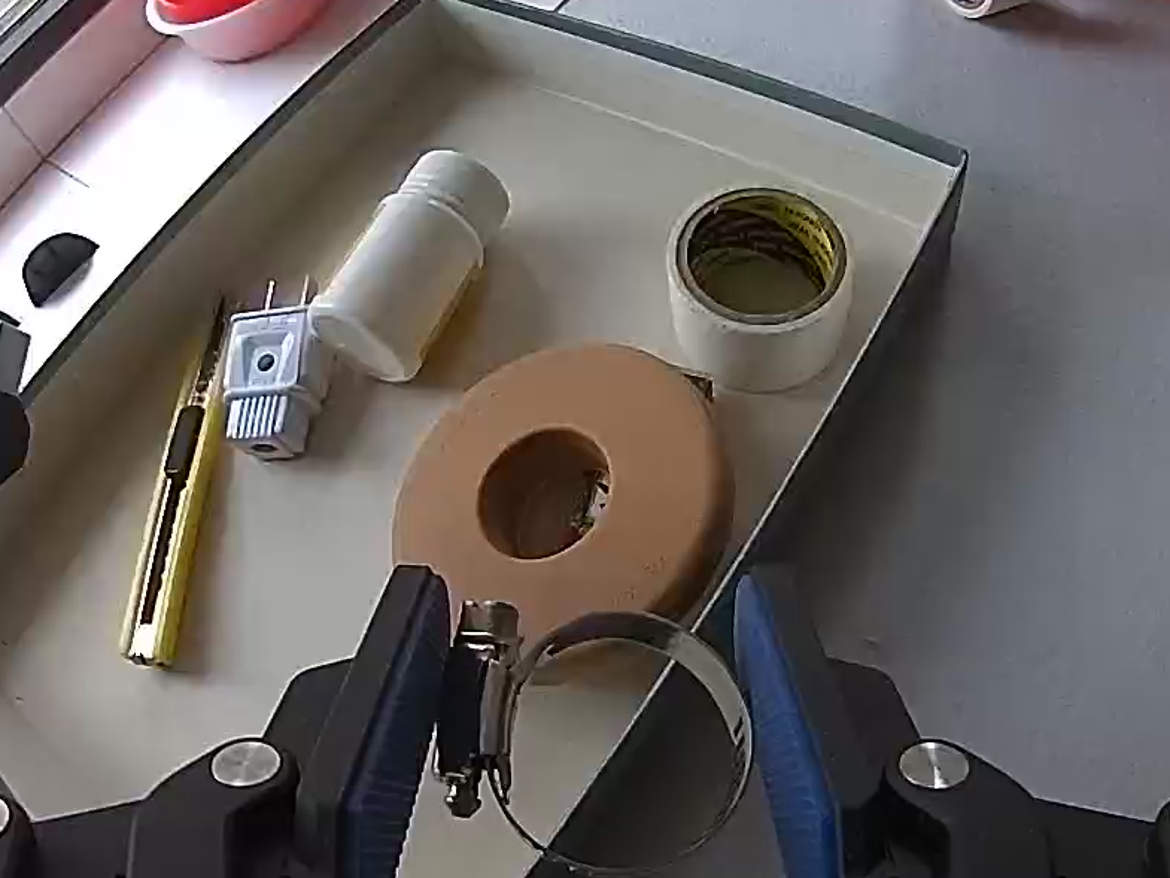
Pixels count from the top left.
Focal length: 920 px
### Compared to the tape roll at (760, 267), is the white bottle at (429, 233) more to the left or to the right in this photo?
Left.

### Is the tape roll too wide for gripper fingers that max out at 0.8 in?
Yes.

